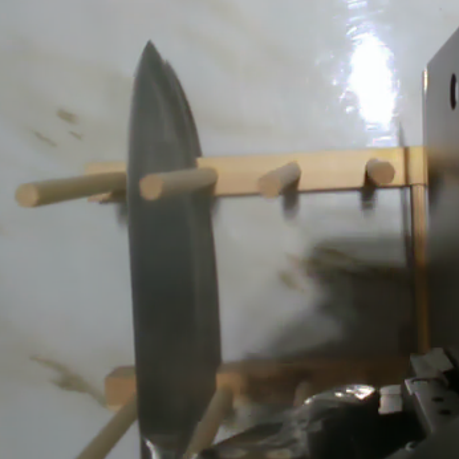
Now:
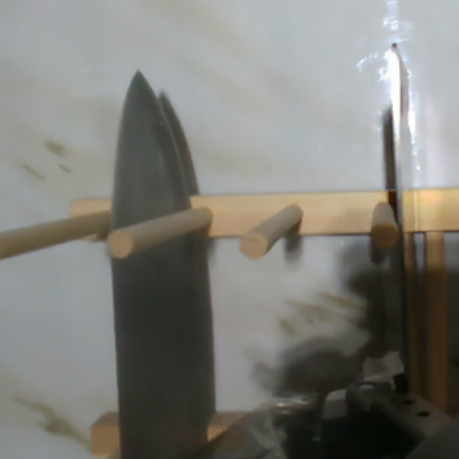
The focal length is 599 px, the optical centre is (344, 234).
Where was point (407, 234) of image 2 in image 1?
[395, 187]
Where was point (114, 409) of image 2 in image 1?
[128, 361]
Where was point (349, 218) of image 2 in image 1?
[343, 173]
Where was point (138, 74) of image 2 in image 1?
[149, 44]
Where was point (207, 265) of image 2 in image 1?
[211, 224]
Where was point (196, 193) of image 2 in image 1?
[201, 155]
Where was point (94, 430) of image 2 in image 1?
[109, 381]
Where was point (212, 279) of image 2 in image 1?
[216, 237]
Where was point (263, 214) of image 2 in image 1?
[264, 172]
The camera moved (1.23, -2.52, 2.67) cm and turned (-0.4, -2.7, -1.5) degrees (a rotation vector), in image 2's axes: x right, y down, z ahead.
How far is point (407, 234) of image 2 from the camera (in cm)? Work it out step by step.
Match in image 1: (395, 187)
Lens distortion: small
Without the rotation = (395, 187) rotated by (0.4, 2.7, 1.5) degrees = (425, 184)
Disparity in y = 184 - 234 = -50 px
Pixels from centre = 184 - 234 = -50 px
Depth = (focal length * move down - pixels from centre * move ahead) / disparity = (599 * (-2.52) - (-50) * 2.67) / (-50) = (-1509.48 - (-133.5)) / (-50) = -1375.98 / (-50) = 27.5 cm
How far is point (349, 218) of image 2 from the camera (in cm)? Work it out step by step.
Match in image 1: (343, 173)
Lens distortion: small
Without the rotation = (343, 173) rotated by (0.4, 2.7, 1.5) degrees = (373, 169)
Disparity in y = 169 - 218 = -49 px
Pixels from centre = 169 - 234 = -65 px
Depth = (focal length * move down - pixels from centre * move ahead) / disparity = (599 * (-2.52) - (-65) * 2.67) / (-49) = (-1509.48 - (-173.55)) / (-49) = -1335.93 / (-49) = 27.3 cm
